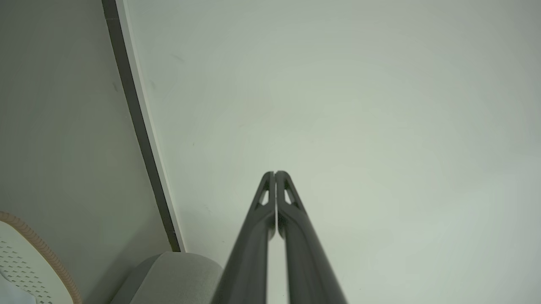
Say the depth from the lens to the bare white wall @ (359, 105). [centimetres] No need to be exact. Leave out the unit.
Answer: 64
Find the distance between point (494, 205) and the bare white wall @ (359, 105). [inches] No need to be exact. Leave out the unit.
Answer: 29
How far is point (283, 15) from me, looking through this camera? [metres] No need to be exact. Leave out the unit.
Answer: 0.54
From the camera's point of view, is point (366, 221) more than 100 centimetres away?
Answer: nope
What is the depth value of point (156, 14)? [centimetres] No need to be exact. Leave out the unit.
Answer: 54
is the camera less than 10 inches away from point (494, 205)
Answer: nope
